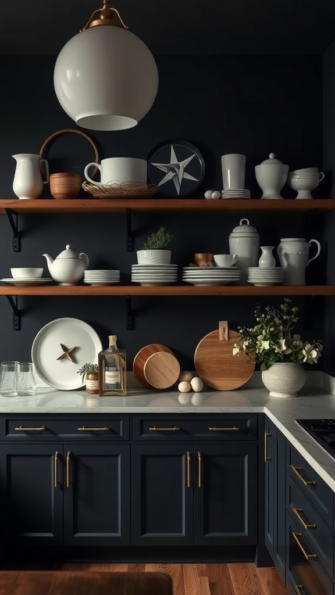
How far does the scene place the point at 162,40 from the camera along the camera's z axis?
10.5 feet

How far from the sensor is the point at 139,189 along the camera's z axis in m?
3.13

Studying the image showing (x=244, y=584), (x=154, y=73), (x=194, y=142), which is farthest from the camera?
(x=194, y=142)

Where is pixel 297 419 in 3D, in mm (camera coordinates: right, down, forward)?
(566, 533, 2598)

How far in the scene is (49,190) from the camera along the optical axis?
3.45 metres

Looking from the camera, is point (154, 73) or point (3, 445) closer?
point (154, 73)

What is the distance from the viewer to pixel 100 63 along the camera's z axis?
50.6 inches

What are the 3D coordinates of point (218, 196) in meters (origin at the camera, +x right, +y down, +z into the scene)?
(0.27, -0.55, 3.21)

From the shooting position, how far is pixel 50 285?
346 cm

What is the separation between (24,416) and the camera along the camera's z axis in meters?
2.93

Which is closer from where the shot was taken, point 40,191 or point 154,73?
point 154,73

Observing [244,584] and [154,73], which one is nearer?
[154,73]

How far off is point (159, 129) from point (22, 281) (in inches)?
45.7

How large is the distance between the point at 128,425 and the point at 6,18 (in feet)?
6.82

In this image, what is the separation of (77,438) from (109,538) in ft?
1.70

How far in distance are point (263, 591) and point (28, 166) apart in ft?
8.04

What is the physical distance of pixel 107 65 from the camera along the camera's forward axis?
50.7 inches

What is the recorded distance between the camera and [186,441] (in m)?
2.95

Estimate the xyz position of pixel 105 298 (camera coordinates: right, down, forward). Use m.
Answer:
(-0.36, 0.01, 3.46)

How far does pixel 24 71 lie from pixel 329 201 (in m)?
1.87

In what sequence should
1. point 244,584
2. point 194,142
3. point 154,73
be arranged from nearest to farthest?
point 154,73 → point 244,584 → point 194,142

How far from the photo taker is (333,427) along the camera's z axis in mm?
2404

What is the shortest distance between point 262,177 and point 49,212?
122cm
